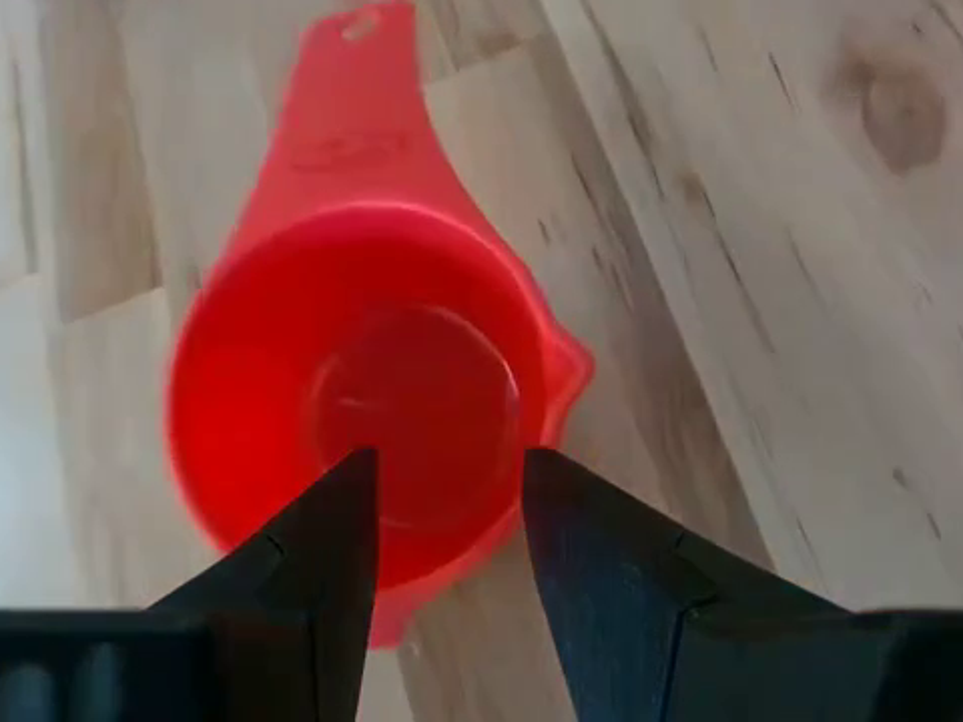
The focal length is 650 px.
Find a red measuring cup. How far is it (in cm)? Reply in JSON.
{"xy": [376, 339], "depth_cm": 16.5}
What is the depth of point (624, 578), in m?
0.070
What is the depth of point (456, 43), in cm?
19.1
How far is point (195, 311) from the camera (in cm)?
13.5
